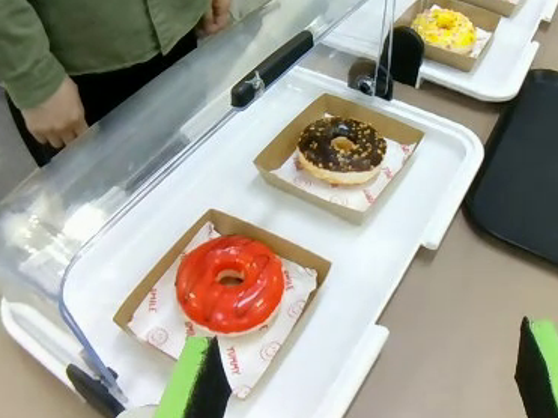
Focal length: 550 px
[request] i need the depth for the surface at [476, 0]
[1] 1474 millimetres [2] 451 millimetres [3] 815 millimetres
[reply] 3
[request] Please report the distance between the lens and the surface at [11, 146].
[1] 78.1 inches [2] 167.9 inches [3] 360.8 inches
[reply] 1
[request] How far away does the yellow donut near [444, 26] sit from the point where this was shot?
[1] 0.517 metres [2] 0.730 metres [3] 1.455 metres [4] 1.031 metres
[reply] 2
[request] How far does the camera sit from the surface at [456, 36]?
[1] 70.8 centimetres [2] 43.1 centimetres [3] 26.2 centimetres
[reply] 1
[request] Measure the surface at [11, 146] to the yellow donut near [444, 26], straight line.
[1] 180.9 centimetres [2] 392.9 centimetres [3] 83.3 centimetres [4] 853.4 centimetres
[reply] 1
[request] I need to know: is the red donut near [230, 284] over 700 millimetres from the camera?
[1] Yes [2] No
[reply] 2
